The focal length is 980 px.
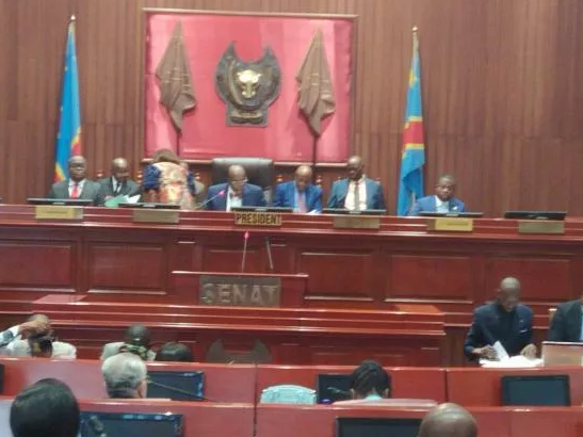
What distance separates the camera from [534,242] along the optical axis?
7787 millimetres

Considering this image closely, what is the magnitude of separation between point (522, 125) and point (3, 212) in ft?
17.5

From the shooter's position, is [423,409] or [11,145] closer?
[423,409]

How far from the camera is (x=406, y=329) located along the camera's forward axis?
6609 millimetres

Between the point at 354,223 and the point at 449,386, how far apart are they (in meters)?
3.20

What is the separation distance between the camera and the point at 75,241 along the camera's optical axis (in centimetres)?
770

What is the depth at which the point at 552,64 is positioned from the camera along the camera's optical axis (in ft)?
33.2

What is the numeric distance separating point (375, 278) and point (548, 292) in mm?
1405

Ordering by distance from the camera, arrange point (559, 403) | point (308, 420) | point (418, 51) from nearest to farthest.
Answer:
point (308, 420) → point (559, 403) → point (418, 51)

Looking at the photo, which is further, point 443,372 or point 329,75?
point 329,75

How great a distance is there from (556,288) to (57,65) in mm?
5568

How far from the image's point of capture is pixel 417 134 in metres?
9.95

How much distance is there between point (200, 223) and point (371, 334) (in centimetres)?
181

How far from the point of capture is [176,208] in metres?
7.80

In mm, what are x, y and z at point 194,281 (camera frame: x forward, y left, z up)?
(6921, 684, -448)

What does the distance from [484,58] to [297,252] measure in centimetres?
369

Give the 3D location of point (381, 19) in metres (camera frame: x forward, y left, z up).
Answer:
(10.17, -0.93, 2.05)

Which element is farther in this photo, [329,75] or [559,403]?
[329,75]

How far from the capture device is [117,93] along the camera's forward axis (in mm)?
10233

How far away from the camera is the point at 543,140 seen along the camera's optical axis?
1013 cm

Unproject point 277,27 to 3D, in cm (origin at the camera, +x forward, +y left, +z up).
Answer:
(1025, 14, 199)

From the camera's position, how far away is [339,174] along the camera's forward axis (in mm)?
10142

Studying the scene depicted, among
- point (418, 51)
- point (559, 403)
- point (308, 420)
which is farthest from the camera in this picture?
point (418, 51)
